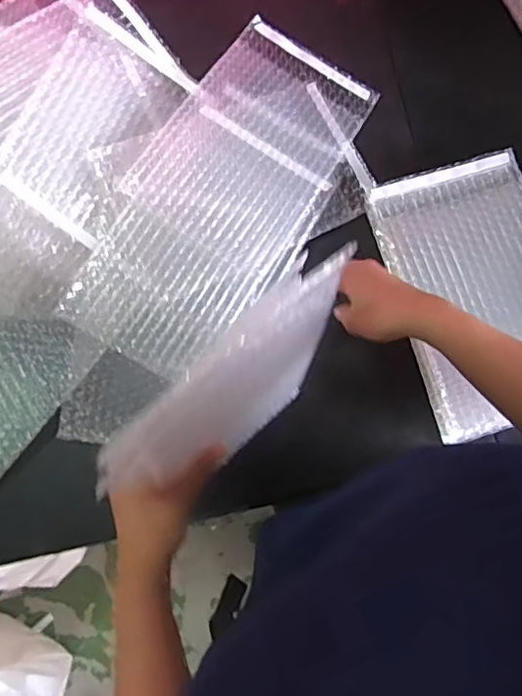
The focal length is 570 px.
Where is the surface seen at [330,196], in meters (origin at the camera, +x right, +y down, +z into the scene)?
(0.084, -0.184, 0.668)

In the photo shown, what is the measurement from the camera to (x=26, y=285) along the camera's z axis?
60.7 centimetres

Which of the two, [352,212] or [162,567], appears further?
[352,212]

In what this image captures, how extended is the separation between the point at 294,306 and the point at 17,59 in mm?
440

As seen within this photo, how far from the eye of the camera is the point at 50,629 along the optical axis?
1.391 metres

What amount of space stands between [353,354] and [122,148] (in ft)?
1.154

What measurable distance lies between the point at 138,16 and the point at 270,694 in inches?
27.25

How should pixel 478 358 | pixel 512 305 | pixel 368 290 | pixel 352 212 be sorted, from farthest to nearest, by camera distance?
pixel 352 212 → pixel 512 305 → pixel 368 290 → pixel 478 358

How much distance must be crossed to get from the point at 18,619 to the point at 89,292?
1.047m

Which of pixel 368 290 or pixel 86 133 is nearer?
pixel 368 290

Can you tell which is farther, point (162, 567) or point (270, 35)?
point (270, 35)

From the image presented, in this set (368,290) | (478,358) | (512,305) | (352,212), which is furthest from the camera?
(352,212)

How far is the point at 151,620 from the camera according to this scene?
0.454m

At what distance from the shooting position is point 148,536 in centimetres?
46.5

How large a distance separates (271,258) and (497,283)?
25.5 cm

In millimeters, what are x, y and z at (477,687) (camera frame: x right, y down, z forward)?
(112, 173, 299)

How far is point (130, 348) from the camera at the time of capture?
0.621 meters

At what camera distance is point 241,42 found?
0.679 m

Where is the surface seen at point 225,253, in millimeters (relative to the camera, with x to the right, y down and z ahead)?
(-38, -107, 629)

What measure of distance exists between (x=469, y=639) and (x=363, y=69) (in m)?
0.647

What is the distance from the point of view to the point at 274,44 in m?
0.689

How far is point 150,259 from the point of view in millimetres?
626

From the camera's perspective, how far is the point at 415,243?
24.66 inches
